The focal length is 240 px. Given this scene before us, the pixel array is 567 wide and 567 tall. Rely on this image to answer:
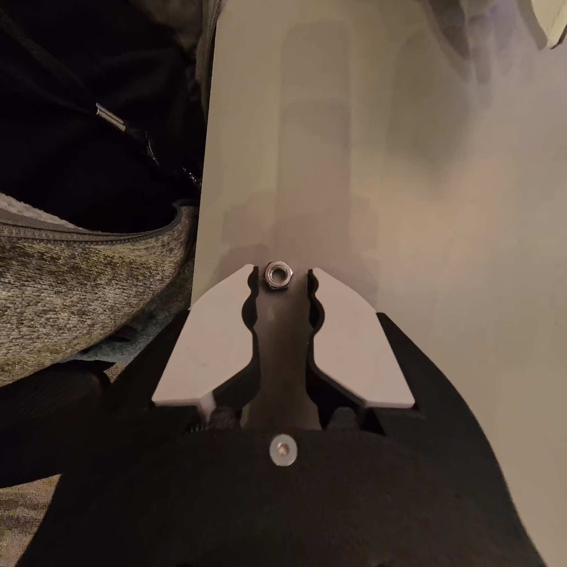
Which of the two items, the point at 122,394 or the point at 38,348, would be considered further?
the point at 38,348

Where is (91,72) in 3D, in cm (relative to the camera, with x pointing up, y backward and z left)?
(11.6, -13.1, 10.5)

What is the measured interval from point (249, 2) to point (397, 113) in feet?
0.482

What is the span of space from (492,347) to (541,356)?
26mm

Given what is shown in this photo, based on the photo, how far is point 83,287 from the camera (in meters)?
0.131

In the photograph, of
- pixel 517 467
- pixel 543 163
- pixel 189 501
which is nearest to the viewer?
pixel 189 501

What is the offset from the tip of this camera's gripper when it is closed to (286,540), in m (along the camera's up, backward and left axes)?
(-0.050, 0.106, 0.000)

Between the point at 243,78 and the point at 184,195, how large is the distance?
0.096m

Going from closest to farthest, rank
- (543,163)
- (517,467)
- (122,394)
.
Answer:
(122,394) → (517,467) → (543,163)

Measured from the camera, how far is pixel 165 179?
17.6cm

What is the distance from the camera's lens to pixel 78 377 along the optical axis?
0.182 metres

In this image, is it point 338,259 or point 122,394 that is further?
point 338,259

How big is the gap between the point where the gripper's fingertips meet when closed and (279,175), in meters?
0.068

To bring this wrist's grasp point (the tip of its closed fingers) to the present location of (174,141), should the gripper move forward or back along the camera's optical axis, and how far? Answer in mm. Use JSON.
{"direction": "forward", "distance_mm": 39}

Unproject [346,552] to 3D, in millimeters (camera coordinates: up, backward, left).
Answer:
(-43, -38, -10)

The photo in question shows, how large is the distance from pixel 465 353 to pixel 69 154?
242mm

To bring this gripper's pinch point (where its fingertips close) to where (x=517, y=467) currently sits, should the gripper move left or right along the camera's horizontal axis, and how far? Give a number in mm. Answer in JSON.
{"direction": "right", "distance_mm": 126}

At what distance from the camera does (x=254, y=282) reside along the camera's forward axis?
0.364 ft

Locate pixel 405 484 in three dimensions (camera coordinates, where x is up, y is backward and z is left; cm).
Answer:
(-3.9, -4.6, -2.3)

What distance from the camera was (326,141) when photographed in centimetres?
16.4

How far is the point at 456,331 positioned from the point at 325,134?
0.501ft

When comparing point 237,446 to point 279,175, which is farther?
point 279,175

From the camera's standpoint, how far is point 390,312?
145 millimetres

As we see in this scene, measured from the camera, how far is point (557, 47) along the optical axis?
6.48 inches

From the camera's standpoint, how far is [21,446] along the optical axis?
0.169 m

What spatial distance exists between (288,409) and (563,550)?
0.155m

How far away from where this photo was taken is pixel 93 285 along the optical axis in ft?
0.442
